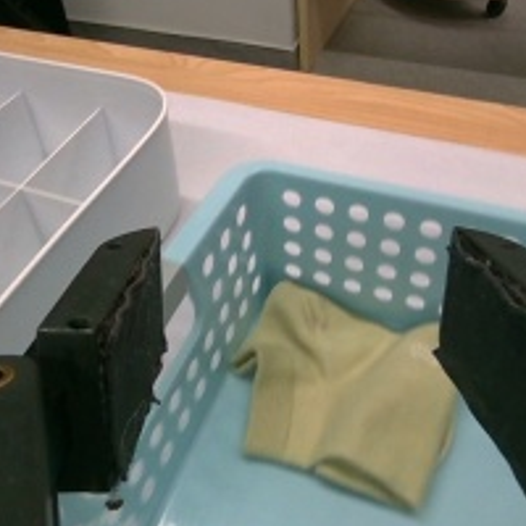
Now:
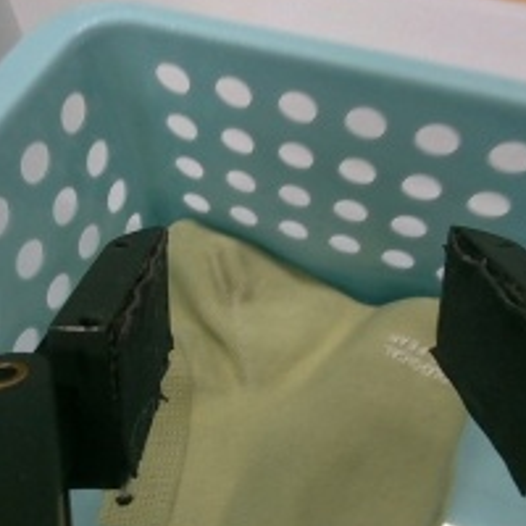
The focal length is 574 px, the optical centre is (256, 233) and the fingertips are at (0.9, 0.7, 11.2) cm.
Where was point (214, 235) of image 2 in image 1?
[304, 290]
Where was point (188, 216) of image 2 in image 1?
[287, 279]
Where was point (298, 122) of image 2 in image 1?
[358, 221]
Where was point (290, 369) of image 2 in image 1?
[351, 369]
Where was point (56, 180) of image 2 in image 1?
[231, 250]
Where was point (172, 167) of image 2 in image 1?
[281, 248]
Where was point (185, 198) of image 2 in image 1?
[286, 267]
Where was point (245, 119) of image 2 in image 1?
[329, 220]
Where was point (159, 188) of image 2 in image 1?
[272, 261]
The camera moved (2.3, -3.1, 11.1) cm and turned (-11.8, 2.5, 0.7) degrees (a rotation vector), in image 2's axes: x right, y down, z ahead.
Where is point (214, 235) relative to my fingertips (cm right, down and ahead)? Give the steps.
Match in image 1: (304, 290)
Lens distortion: small
With the camera's turn undone = (304, 290) rotated by (11.8, -2.5, -0.7) degrees = (279, 171)
Shift in x = 279 − 214 = 65 px
Pixels from centre = 279 − 256 = 23 px
Depth = (focal length × move right − pixels from centre × move ahead) / shift = (574 × 2.3 − 23 × 11.1) / 65 = (1320.2 − 255.3) / 65 = 1064.9 / 65 = 16.4 cm
Right of the camera = (x − centre x) × depth / focal length = (214 − 256) × 16.4 / 574 = -1.2 cm
Down from the camera = (y − centre y) × depth / focal length = (235 − 233) × 16.4 / 574 = 0.1 cm
From the fingertips = (right, down, depth) − fingertips = (-1.2, 0.1, 16.4) − (0.9, 0.7, 11.2) = (-2.1, -0.6, 5.2) cm
If I closed now, would that point be between the fingertips? no
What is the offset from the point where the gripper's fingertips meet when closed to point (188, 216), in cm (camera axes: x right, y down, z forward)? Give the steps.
Match in image 1: (287, 279)
Lens distortion: small
With the camera's turn undone = (287, 279) rotated by (11.8, -2.5, -0.7) degrees = (262, 160)
Shift in x = 262 − 188 = 74 px
Pixels from centre = 262 − 256 = 6 px
Depth = (focal length × move right − pixels from centre × move ahead) / shift = (574 × 2.3 − 6 × 11.1) / 74 = (1320.2 − 66.6) / 74 = 1253.6 / 74 = 16.9 cm
Right of the camera = (x − centre x) × depth / focal length = (188 − 256) × 16.9 / 574 = -2.0 cm
Down from the camera = (y − centre y) × depth / focal length = (216 − 233) × 16.9 / 574 = -0.5 cm
From the fingertips = (right, down, depth) − fingertips = (-2.0, -0.5, 16.9) − (0.9, 0.7, 11.2) = (-2.9, -1.2, 5.7) cm
If I closed now, would that point be between the fingertips? no
